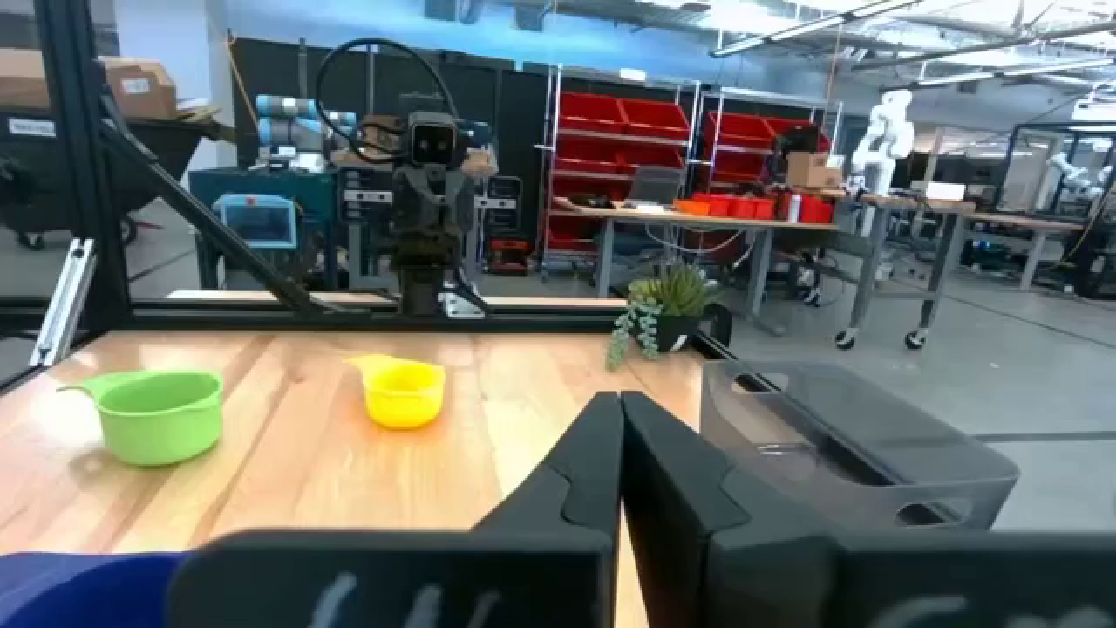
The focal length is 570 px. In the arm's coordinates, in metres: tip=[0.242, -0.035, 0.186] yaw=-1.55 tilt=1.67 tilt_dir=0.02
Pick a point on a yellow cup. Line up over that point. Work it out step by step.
Yellow cup: at (405, 384)
Going straight down, the gripper lands: below the picture
Offset right in the picture ~ -0.140 m
Offset up in the picture ~ 0.376 m
Picture right, in the arm's axes = (cos(yaw), sin(yaw)) = (cos(-1.55), sin(-1.55)) = (0.021, -1.000)
Picture up, in the arm's axes = (-sin(yaw), cos(yaw)) = (1.000, 0.021)
Move = offset right * picture right + offset up * picture up = -0.140 * (0.021, -1.000) + 0.376 * (1.000, 0.021) = (0.373, 0.148) m
Target = tip + move = (0.242, -0.035) + (0.373, 0.148) = (0.615, 0.113) m
Length of the move = sqrt(0.373**2 + 0.148**2) = 0.401 m
Lined up before the move (within 0.02 m)? 0.401 >= 0.02, so no
